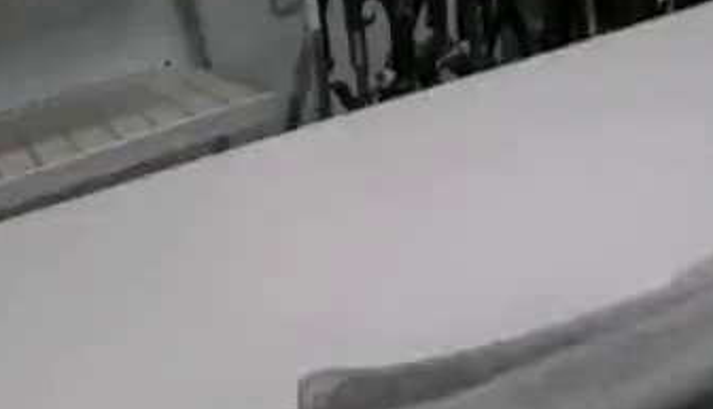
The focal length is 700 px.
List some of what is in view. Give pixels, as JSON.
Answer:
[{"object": "grey shirt", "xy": [690, 359]}]

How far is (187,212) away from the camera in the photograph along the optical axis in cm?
55.0

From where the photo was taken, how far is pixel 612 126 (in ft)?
1.974

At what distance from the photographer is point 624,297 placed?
1.238 ft

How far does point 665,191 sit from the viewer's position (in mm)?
484

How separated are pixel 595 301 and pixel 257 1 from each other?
3.784ft

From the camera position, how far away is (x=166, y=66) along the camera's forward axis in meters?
1.335

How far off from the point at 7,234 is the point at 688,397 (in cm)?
50.5

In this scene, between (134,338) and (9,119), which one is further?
(9,119)

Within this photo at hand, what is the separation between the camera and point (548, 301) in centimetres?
38.1

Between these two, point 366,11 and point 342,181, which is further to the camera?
point 366,11

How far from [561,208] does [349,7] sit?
2.761 feet

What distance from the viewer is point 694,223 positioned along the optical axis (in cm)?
44.1

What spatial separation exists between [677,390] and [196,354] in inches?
9.04

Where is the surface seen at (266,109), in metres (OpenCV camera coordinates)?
(-0.138, -0.142, 1.061)

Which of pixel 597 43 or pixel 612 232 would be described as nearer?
pixel 612 232

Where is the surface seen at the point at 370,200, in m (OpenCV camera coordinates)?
(0.008, -0.002, 0.528)

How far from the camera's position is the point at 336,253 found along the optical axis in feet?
1.502
